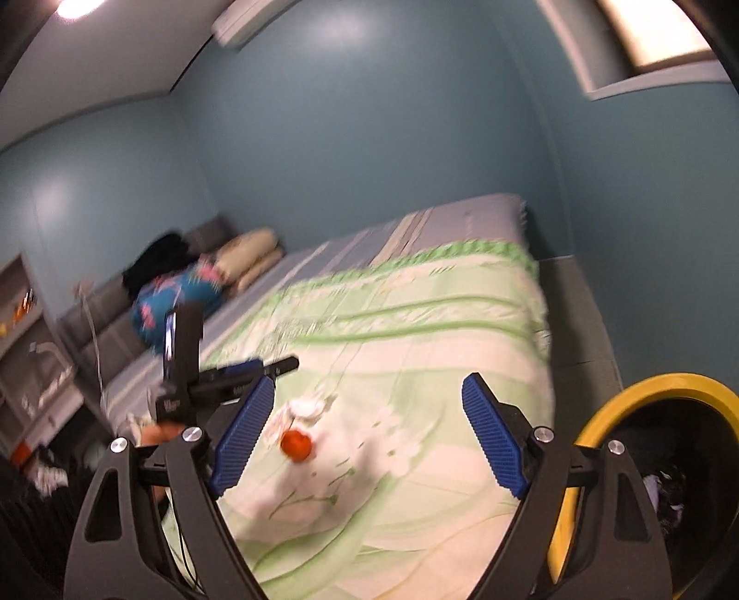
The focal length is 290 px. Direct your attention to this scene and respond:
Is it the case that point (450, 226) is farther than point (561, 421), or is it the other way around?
point (450, 226)

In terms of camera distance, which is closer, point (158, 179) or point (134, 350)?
point (134, 350)

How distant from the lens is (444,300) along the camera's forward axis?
0.57 m

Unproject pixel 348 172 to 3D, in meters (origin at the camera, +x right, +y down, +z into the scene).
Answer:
(-0.133, -0.835, 1.704)

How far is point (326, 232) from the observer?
204.1cm

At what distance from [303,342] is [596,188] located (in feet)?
3.49

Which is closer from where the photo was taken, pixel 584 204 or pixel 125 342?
pixel 584 204

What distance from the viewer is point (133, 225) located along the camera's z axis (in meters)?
1.69

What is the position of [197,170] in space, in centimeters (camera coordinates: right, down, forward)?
(-168.5, -130.5, 221.7)

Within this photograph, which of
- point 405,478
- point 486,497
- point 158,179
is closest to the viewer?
point 486,497

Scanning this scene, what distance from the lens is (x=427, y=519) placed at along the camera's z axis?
0.727 ft

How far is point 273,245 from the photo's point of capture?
2.18 meters

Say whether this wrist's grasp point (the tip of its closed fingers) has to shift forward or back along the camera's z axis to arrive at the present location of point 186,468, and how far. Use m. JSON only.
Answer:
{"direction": "back", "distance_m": 0.070}

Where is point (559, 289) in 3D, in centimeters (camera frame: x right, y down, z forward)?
(96.7, -6.6, 120.8)

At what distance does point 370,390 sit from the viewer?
0.45 meters

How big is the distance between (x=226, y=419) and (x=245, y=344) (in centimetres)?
87.1

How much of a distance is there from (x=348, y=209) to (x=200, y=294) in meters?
1.11

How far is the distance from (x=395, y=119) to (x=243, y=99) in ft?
4.17

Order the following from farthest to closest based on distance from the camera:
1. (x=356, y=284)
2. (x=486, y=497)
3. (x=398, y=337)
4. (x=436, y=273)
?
(x=356, y=284)
(x=436, y=273)
(x=398, y=337)
(x=486, y=497)

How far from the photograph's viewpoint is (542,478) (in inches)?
2.21

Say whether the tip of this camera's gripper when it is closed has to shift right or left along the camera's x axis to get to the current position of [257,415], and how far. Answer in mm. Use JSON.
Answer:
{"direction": "left", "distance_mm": 45}

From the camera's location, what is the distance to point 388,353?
0.51 metres

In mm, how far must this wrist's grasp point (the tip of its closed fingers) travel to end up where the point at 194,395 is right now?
173

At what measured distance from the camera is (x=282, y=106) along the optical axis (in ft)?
5.18

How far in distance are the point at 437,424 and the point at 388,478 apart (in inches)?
3.58

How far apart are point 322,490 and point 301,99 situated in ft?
6.67

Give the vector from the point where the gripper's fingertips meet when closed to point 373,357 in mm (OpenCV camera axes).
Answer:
(9, 67, 396)
